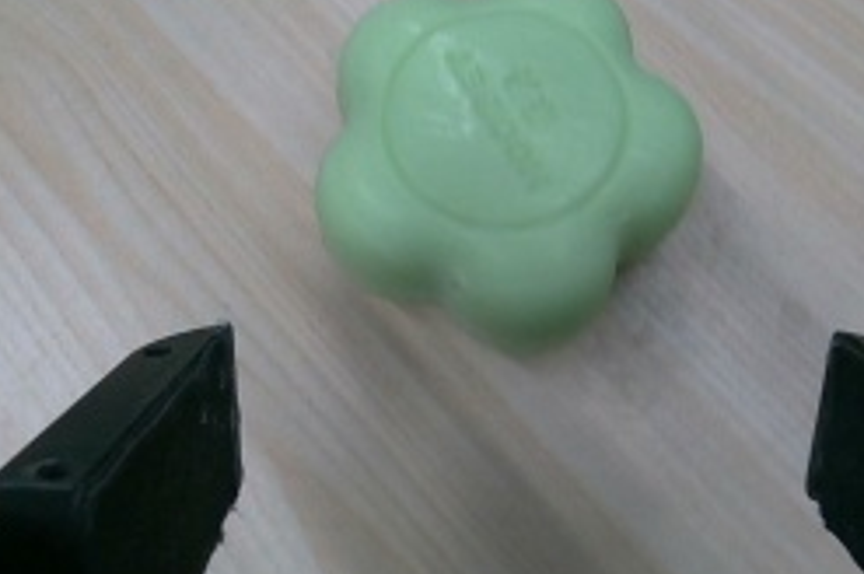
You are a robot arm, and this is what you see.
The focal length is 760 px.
* **grip width for the green flower-shaped soap bar:** 6.0 cm
* **range to the green flower-shaped soap bar:** 11.8 cm
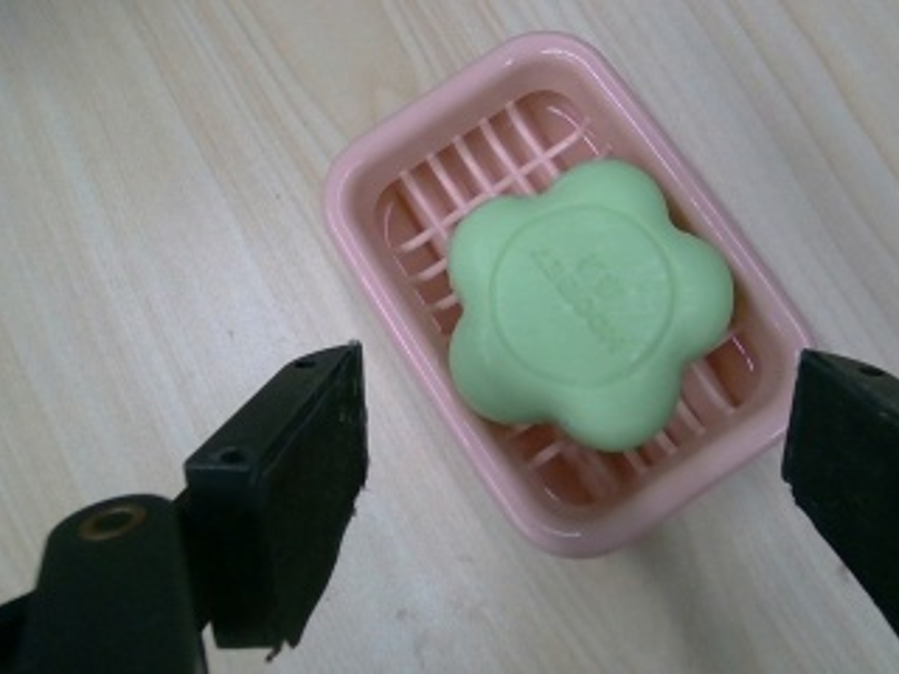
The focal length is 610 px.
* **grip width for the pink rectangular plastic soap dish:** 8.4 cm
* **range to the green flower-shaped soap:** 12.8 cm
